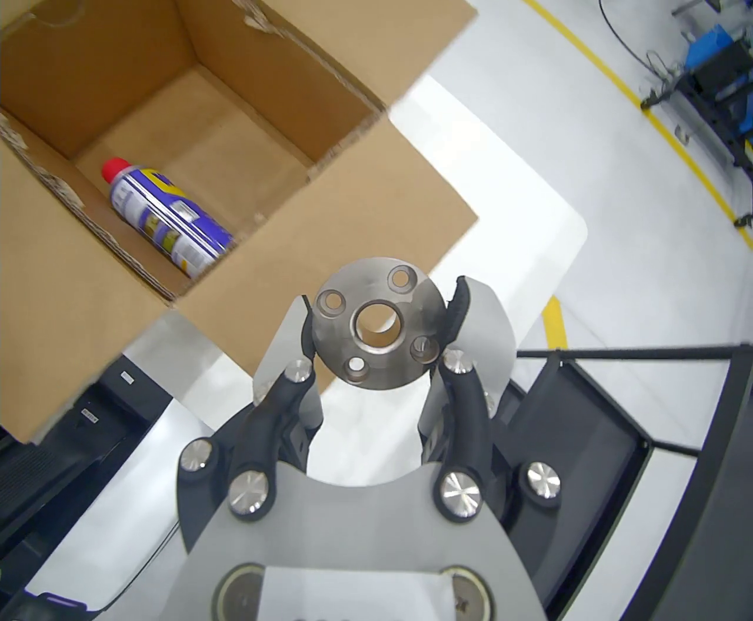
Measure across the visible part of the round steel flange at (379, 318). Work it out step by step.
Actual span ~ 5.3 cm
Opposite edges: (379, 257), (379, 389)
Span in the image = 389 - 257 = 132 px
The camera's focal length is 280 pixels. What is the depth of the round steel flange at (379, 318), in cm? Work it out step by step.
Distance from the camera = focal length * actual span / span in the image = 280 * 5.3 / 132 = 11.2 cm
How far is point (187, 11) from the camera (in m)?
0.29
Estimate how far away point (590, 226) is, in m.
1.28
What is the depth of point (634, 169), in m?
1.40
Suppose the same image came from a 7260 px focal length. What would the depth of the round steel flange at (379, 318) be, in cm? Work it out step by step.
Distance from the camera = focal length * actual span / span in the image = 7260 * 5.3 / 132 = 291.5 cm
